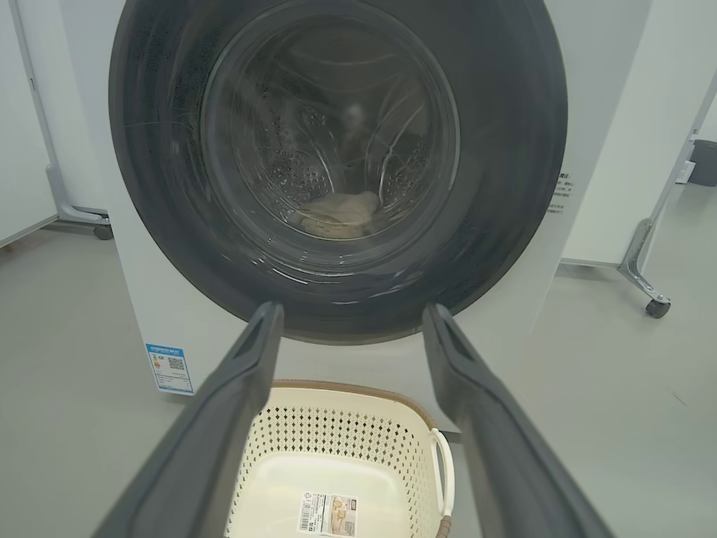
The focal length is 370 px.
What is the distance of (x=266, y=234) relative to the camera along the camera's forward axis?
1.643 ft

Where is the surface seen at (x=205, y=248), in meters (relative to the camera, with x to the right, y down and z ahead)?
(-0.199, -0.026, 0.467)

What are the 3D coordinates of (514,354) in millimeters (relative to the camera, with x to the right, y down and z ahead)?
(226, 124, 536)

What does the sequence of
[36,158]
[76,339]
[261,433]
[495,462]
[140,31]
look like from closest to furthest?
1. [495,462]
2. [140,31]
3. [261,433]
4. [76,339]
5. [36,158]

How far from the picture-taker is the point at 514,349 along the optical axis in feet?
1.747

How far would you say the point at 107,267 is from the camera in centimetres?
109.4

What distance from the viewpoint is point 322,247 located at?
1.737ft

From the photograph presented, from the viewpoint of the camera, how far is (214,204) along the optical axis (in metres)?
0.467

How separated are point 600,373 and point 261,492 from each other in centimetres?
76.1

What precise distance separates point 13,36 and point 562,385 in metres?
1.785

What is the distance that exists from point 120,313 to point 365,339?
73.1 centimetres

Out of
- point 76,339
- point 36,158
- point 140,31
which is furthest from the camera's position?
point 36,158

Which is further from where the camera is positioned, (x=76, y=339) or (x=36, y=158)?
(x=36, y=158)

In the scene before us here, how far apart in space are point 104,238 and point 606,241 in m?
1.700

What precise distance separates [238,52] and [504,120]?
290 mm

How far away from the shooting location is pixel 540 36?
31.6 cm

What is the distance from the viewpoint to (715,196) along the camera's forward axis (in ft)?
8.307

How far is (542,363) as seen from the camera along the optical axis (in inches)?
33.72

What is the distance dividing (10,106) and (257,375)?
4.988 feet

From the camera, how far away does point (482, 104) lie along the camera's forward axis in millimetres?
366

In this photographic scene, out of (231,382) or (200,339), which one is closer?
(231,382)

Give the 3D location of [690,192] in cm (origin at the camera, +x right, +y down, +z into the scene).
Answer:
(235.2, -54.3, 254.6)

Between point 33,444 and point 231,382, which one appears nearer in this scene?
point 231,382
